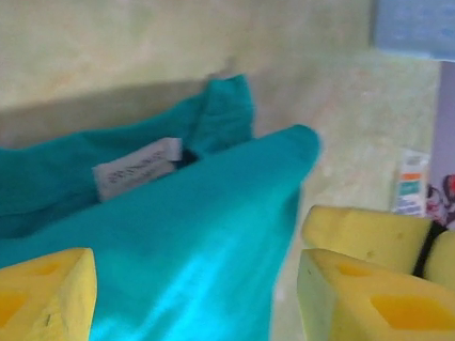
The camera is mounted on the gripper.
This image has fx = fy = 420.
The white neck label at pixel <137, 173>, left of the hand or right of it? Left!
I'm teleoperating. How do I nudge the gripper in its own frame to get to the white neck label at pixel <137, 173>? 2.5 cm to the left, 3.8 cm down, 7.4 cm forward
